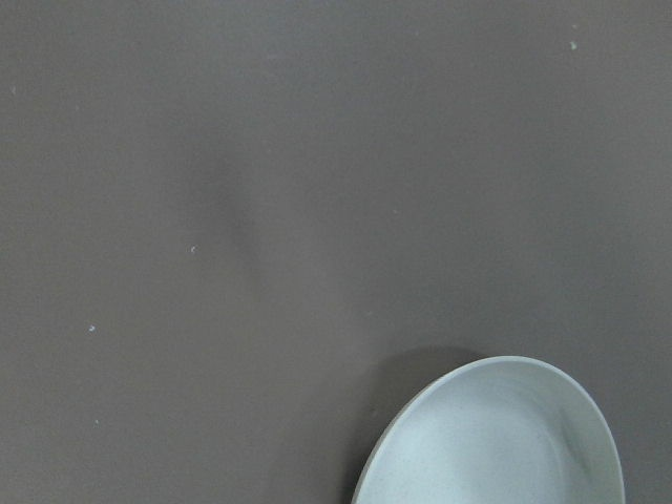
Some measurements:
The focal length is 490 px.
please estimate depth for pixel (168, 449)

Pixel (168, 449) sits about 21.9 centimeters away.

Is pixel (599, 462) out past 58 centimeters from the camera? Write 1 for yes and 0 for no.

0

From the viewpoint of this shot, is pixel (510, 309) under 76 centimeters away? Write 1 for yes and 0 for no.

1

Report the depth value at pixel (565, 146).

Approximately 34.0 centimeters.

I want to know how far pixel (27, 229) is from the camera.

20.0 centimeters, roughly.

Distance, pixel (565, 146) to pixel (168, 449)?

Around 31.0 centimeters, point to point.

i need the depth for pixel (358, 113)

27.0 centimeters or so.

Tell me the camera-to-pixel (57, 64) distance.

20.8 centimeters from the camera.

